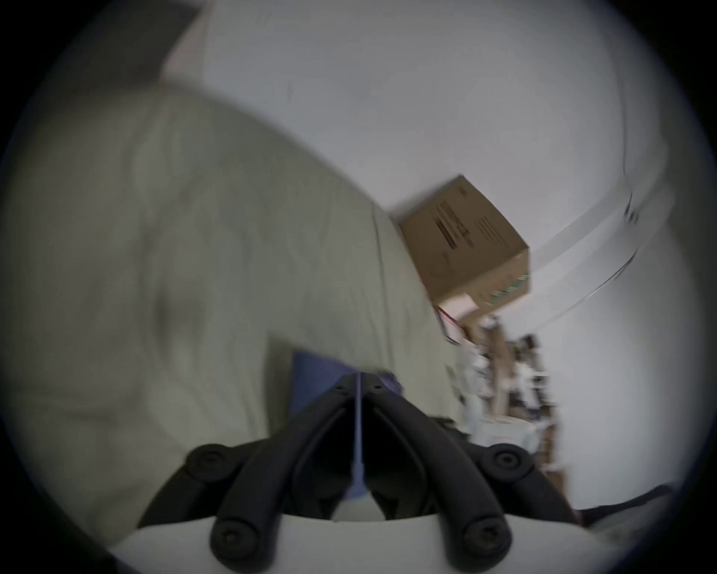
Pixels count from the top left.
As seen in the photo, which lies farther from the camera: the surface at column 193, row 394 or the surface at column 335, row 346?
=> The surface at column 335, row 346 is further.
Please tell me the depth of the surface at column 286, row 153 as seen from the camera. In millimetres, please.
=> Around 583 millimetres.
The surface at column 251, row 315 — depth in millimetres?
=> Looks like 236 millimetres.
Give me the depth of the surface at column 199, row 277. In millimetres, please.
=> It's about 203 millimetres away.
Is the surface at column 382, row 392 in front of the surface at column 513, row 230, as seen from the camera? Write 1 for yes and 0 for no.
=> 1
